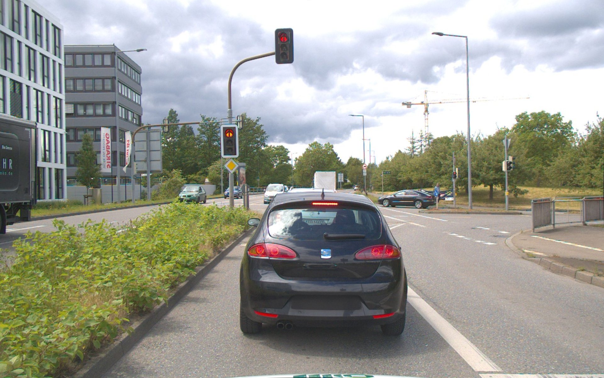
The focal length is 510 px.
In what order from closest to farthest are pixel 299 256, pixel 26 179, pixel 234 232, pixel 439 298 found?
pixel 299 256, pixel 439 298, pixel 234 232, pixel 26 179

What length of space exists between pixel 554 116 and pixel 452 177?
993 inches

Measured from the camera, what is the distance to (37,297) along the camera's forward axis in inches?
202

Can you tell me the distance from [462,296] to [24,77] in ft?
159

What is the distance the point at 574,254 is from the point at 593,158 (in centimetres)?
4204

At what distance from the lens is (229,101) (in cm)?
1860

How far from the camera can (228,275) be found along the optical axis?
8739mm

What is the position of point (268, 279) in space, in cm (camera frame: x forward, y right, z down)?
(488, -37, 85)

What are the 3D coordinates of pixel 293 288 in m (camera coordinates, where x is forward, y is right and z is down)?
(4.68, -0.13, 0.90)

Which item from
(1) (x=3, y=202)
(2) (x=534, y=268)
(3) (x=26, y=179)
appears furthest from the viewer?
(3) (x=26, y=179)

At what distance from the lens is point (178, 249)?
25.0 feet

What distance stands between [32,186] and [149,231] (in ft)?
25.9

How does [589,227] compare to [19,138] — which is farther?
[589,227]

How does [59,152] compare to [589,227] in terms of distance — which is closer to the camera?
[589,227]

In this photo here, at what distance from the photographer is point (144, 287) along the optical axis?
606 centimetres

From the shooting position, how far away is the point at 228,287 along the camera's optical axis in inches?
303

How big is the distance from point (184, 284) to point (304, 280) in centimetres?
310

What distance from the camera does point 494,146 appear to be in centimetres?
4708

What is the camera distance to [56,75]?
52.4 metres

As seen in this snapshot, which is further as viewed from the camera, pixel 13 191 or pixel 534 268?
pixel 13 191

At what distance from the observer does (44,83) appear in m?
49.8

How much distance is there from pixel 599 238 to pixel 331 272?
1348 cm

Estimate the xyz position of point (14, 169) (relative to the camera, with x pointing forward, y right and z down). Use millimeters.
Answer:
(15106, -8700, -468)
